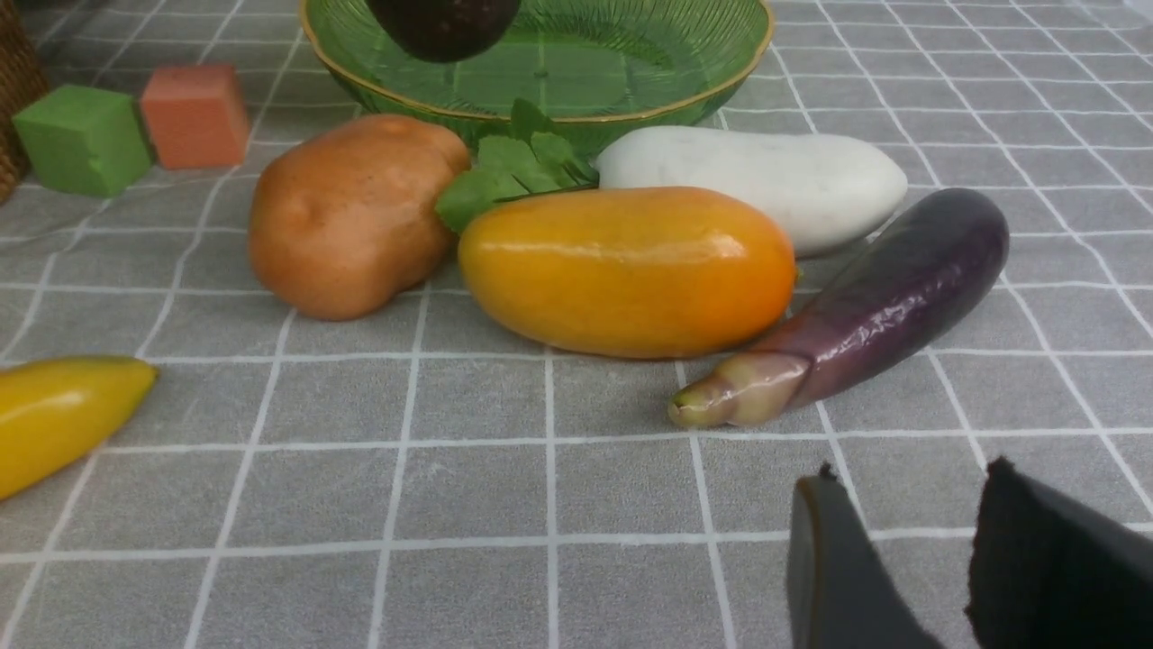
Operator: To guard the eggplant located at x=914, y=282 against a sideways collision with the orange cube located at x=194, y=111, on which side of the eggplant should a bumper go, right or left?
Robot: left
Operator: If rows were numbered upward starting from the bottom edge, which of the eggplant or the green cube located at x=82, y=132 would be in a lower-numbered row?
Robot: the eggplant
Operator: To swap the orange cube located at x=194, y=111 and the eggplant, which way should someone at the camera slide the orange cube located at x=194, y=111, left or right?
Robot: right
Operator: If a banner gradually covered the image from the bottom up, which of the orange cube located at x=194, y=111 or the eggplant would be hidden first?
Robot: the eggplant
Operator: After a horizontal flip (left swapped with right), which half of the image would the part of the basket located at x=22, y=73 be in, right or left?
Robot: right
